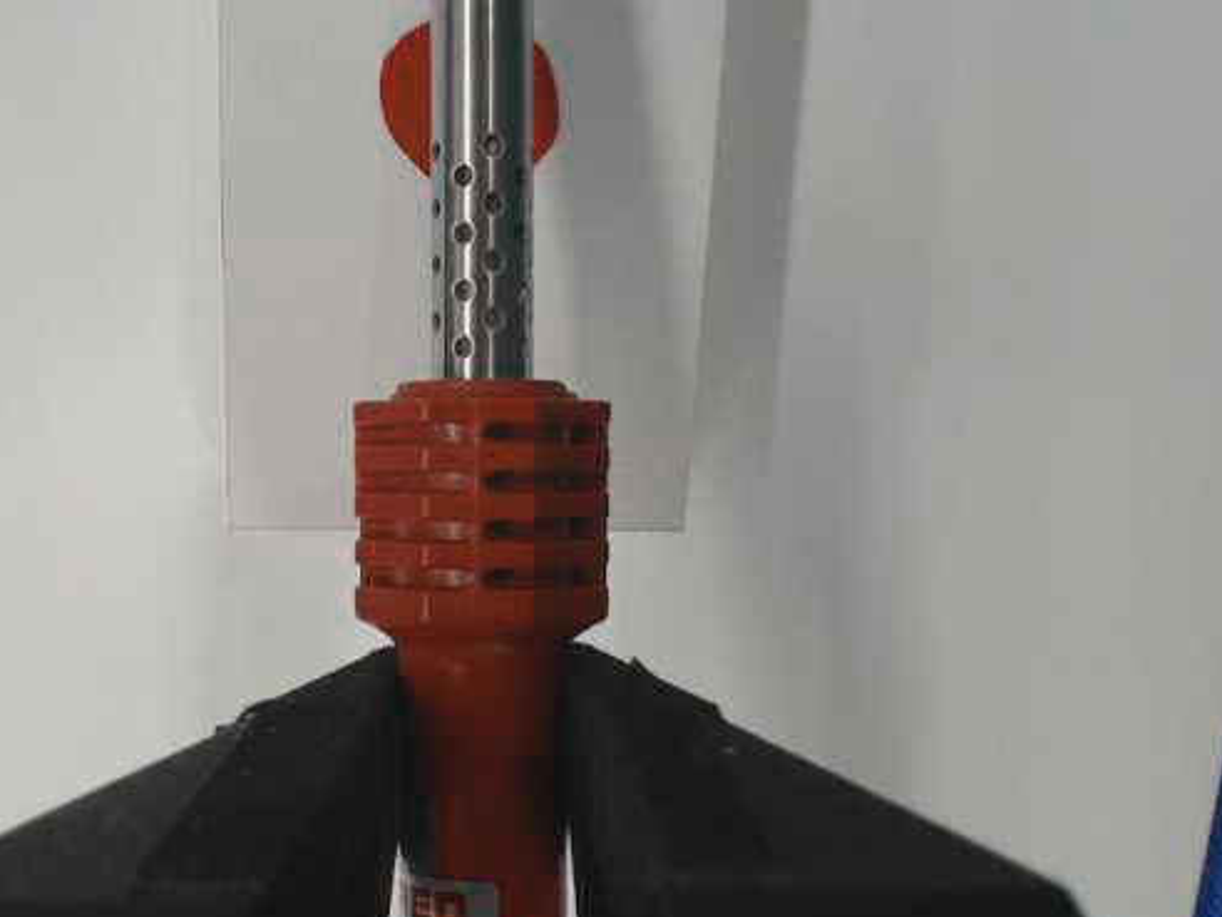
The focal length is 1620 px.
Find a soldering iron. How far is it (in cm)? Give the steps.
Position in the image: (475, 818)
Edges: (358, 582), (607, 582)
Apparent span = 607 - 358 = 249 px
Physical span ≈ 2.4 cm
Distance from the camera = focal length · physical span / apparent span = 1620 · 2.4 / 249 = 15.6 cm
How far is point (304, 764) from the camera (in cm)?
11.2
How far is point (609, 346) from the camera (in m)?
0.19
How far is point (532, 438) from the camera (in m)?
0.15
